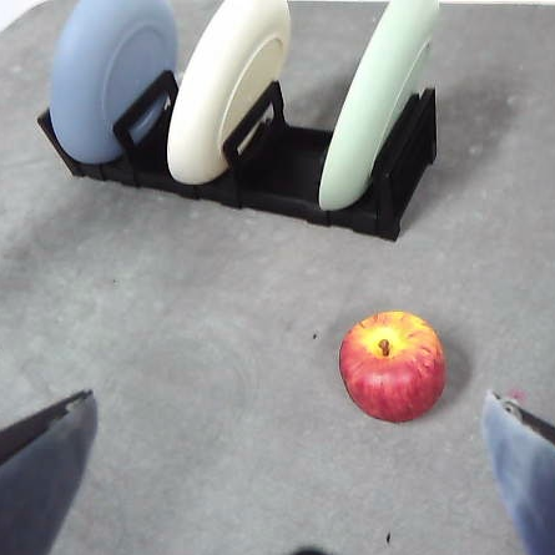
Q: Along the tool's pointing axis, how far past the tip is the apple? Reply in plain English.
A: To be level with the apple, the gripper must still advance 0.217 metres.
Q: To get my fingers lined up with the apple, which way and how far do I move sideways? Reply in plain English.
A: The TCP must translate sideways to align with the apple, by 0.059 metres to the right.
